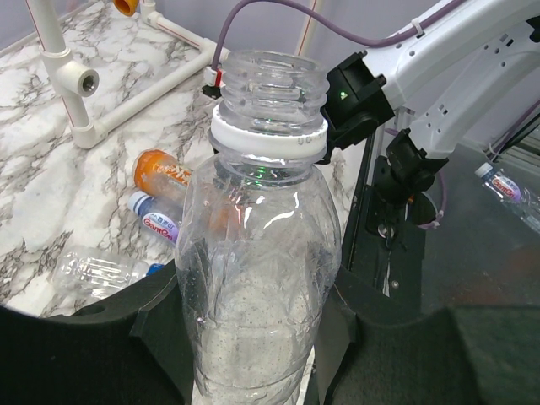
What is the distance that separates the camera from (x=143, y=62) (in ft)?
2.28

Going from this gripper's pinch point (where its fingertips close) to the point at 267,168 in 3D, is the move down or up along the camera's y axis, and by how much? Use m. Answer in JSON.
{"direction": "up", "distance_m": 0.029}

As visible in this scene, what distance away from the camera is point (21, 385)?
41 millimetres

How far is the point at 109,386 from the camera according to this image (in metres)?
0.06

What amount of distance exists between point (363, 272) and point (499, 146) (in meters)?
0.53

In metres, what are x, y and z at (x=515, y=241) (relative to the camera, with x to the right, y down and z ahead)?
(0.483, 0.070, 0.652)

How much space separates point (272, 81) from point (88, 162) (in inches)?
21.40

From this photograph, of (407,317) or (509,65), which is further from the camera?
(509,65)

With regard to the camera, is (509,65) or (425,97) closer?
(509,65)

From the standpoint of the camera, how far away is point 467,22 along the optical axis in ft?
1.06

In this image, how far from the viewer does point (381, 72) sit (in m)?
0.35

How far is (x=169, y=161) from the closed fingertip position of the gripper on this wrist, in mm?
385

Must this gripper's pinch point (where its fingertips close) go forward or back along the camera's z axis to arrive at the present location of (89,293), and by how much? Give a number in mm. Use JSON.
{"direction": "forward", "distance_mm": 271}

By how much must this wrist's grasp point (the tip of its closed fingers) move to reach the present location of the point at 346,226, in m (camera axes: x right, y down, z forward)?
(0.135, 0.016, 0.430)

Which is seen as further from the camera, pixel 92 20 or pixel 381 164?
pixel 92 20

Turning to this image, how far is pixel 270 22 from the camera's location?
0.76 m

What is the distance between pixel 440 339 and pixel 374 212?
59.0 centimetres

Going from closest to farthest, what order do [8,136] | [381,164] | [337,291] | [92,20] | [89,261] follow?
[337,291]
[89,261]
[8,136]
[381,164]
[92,20]

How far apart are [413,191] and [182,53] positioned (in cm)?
57.9

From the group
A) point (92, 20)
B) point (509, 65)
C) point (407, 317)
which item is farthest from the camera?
point (92, 20)

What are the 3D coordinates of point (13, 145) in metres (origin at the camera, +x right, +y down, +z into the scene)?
(-0.406, -0.096, 0.512)

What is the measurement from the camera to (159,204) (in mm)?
464

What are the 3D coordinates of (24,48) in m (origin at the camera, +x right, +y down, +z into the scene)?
(-0.484, -0.307, 0.637)

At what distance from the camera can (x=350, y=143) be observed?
15.48 inches

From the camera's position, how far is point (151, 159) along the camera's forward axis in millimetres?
488

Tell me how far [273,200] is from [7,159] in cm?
57.6

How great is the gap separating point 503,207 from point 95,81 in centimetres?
79.2
